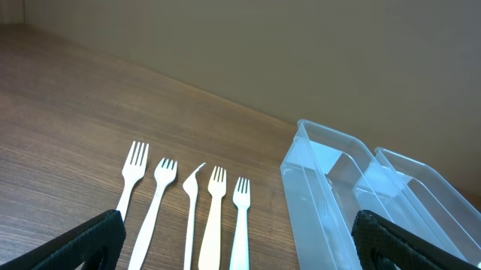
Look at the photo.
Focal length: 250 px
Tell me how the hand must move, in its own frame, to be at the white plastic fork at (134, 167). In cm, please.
14.2 cm left, 10.8 cm down, 20.0 cm forward
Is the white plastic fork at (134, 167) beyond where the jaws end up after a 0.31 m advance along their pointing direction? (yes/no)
no
